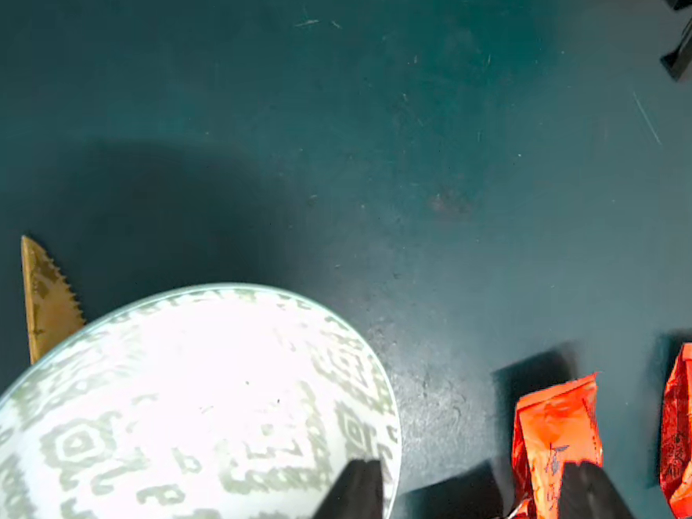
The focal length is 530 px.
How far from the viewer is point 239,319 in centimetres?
18.8

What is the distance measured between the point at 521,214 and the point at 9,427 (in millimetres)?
202

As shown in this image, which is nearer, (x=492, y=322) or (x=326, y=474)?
(x=326, y=474)

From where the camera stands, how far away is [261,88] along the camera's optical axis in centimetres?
20.9

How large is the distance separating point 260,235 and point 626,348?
221 mm

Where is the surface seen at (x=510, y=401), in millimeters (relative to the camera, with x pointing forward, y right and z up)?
(270, 87, -69)

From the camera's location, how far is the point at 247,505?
0.707 ft

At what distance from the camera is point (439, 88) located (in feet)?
0.757

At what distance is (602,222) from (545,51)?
9.6 centimetres

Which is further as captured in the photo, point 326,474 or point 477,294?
point 477,294

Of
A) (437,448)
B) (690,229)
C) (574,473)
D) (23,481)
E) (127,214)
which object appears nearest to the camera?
(574,473)

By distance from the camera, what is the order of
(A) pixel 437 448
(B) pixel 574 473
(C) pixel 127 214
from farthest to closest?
(A) pixel 437 448
(C) pixel 127 214
(B) pixel 574 473

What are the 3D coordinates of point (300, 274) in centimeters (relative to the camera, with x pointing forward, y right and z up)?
(22.5, -1.6, -0.5)

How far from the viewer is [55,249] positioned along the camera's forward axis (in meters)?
0.199

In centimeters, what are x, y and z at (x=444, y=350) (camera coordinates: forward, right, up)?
(25.3, 4.8, -4.0)

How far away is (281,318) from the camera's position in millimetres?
181

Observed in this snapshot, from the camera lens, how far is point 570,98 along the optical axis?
10.01 inches

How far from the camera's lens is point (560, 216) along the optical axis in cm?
26.3

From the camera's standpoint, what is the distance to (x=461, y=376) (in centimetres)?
25.8

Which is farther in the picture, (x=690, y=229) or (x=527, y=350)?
(x=690, y=229)

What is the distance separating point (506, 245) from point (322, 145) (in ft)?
0.336

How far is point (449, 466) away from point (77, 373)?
0.542ft

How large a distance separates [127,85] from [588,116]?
0.212 metres
